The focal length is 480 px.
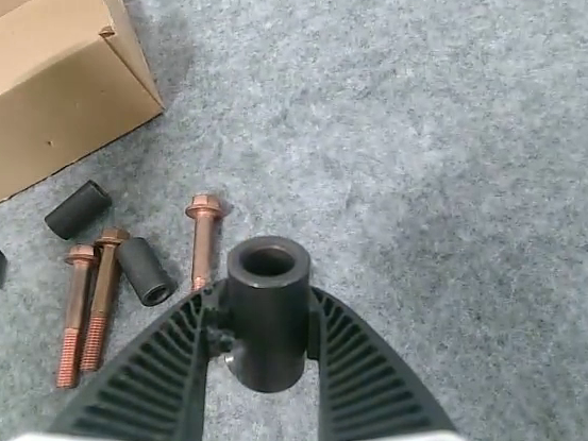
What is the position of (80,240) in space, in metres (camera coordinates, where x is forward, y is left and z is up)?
(0.278, 0.124, -0.012)

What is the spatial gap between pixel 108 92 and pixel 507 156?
21.4cm

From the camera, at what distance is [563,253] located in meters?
0.214

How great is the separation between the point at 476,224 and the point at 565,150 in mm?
55

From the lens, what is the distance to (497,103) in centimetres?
25.0

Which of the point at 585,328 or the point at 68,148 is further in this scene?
the point at 68,148

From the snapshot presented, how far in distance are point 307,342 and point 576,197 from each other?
0.541ft

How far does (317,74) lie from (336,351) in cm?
21.4

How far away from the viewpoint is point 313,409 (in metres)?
0.214

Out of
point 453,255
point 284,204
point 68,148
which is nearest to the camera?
point 453,255

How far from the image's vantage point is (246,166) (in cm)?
27.2

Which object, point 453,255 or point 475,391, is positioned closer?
point 475,391

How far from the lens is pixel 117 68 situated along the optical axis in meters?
0.258

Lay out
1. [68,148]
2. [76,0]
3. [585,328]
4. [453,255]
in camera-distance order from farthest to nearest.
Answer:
[76,0]
[68,148]
[453,255]
[585,328]

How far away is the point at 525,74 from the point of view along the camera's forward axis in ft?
0.828

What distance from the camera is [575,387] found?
0.194m

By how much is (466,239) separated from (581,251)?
4.6 cm

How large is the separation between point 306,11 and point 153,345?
265 mm

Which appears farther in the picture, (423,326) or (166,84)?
(166,84)

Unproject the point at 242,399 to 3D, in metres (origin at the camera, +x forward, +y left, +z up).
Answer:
(0.223, 0.023, -0.082)

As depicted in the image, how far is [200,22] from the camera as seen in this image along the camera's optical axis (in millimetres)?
329

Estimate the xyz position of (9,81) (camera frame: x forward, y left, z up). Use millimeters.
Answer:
(244, 146, 72)

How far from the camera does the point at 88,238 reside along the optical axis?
0.277 meters
